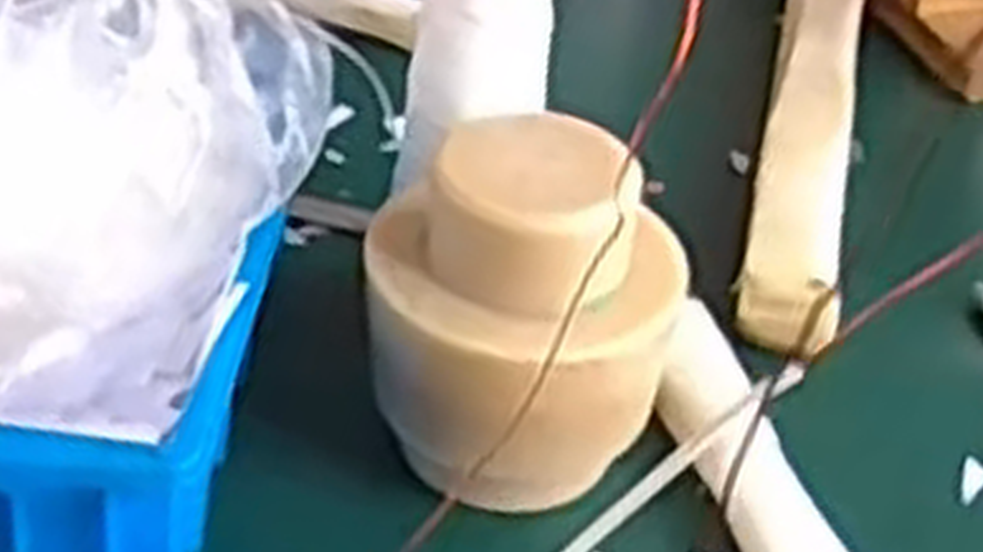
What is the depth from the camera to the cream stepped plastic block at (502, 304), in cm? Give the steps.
Edges: (526, 113), (526, 514)
Physical size across the view ≈ 14.3 cm
Apparent size = 514 - 113 = 401 px
Focal length ≈ 1870 px
Distance = focal length × physical size / apparent size = 1870 × 14.3 / 401 = 66.7 cm
